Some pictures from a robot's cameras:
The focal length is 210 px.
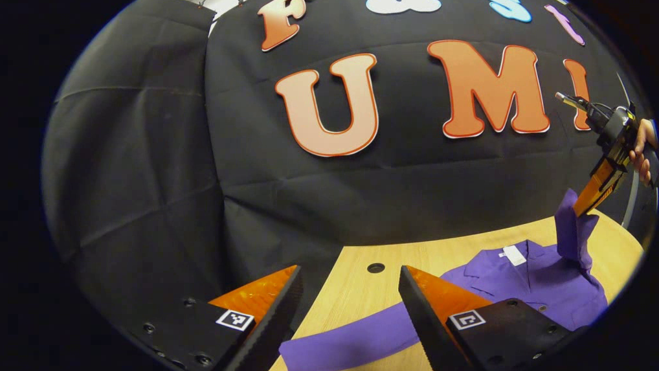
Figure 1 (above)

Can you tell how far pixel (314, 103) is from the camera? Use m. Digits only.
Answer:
0.596
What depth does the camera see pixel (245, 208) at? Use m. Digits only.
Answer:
0.816
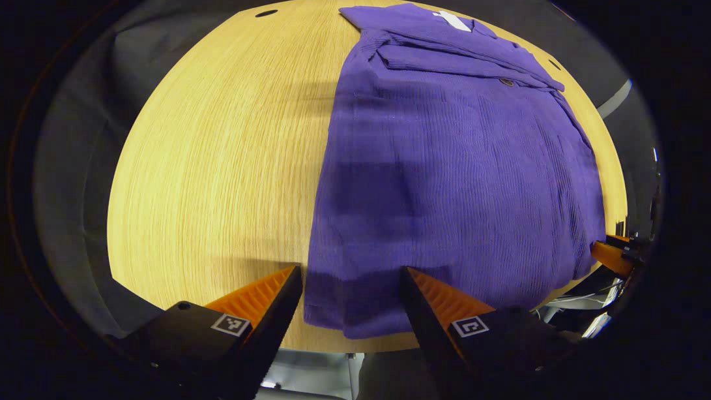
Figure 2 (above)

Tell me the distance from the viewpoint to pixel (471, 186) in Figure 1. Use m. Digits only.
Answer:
0.534
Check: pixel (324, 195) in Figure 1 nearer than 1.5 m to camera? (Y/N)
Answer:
Y
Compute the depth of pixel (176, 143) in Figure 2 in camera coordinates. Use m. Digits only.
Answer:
0.161
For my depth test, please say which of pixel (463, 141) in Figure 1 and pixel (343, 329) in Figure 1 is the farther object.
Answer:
pixel (463, 141) in Figure 1
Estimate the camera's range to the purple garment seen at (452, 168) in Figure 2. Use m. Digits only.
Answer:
0.149
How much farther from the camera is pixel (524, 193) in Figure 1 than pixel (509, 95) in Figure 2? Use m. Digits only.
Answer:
0.302
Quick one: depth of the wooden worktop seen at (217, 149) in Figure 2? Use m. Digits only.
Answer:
0.160
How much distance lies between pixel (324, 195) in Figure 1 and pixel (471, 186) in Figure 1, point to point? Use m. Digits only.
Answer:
0.489
